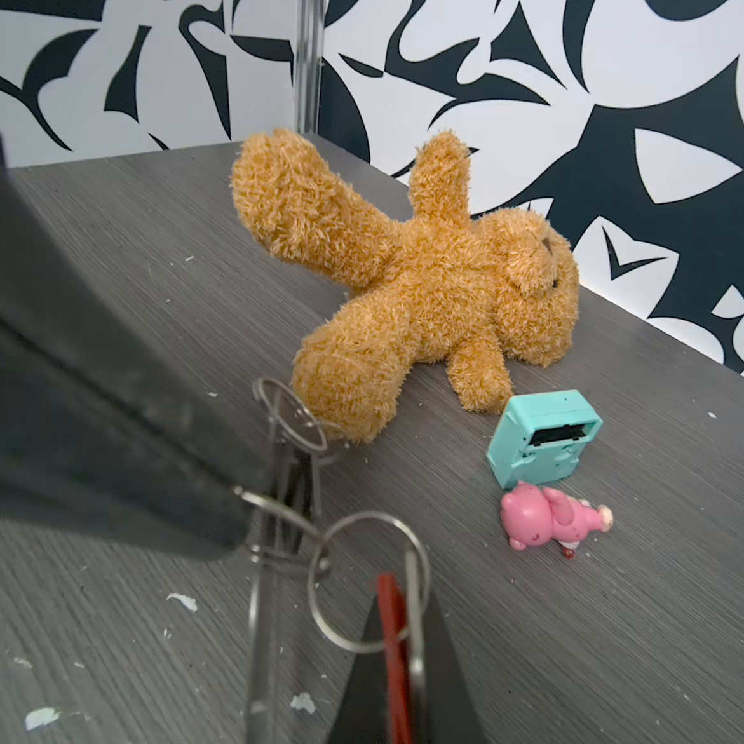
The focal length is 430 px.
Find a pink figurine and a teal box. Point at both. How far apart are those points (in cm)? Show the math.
Pink figurine: pixel (541, 514), depth ≈ 25.8 cm
Teal box: pixel (549, 424), depth ≈ 27.2 cm
Difference in the image plane ≈ 5.0 cm
Depth difference = 27.2 - 25.8 = 1.4 cm
Straight-line distance = √(difference in the image plane² + depth difference²) = √(5.0² + 1.4²) = 5.2 cm
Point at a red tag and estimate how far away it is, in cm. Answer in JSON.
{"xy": [392, 605], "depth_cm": 8.0}
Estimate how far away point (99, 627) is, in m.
0.202
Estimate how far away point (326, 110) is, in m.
0.774
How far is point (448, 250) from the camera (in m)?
0.343
